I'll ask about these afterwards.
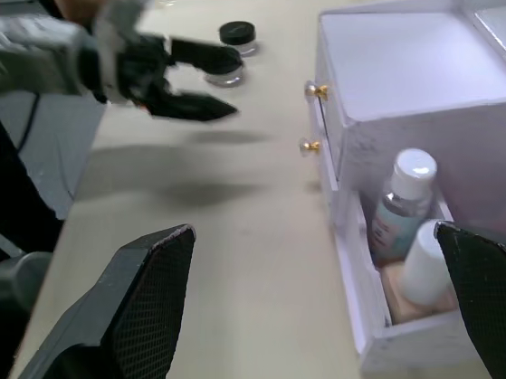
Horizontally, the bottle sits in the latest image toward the right.
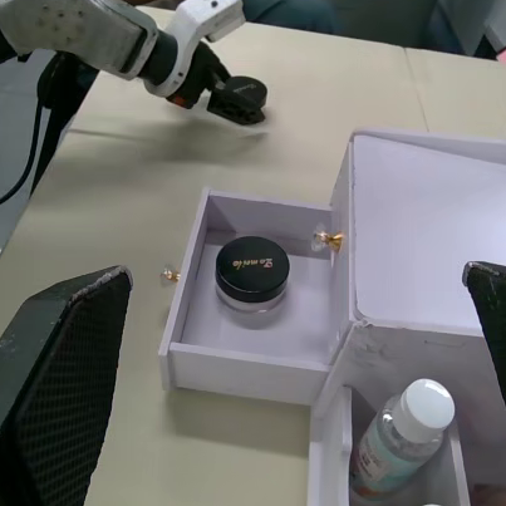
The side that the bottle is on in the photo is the right.
